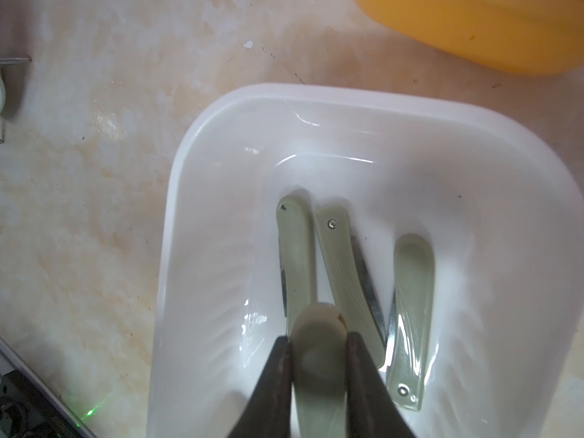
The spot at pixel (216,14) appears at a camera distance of 7.2 inches.
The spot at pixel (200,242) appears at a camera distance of 5.6 inches.
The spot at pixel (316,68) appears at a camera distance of 6.2 inches.
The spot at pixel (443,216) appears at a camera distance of 5.3 inches.
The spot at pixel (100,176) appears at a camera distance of 9.5 inches.
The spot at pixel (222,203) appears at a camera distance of 5.9 inches.
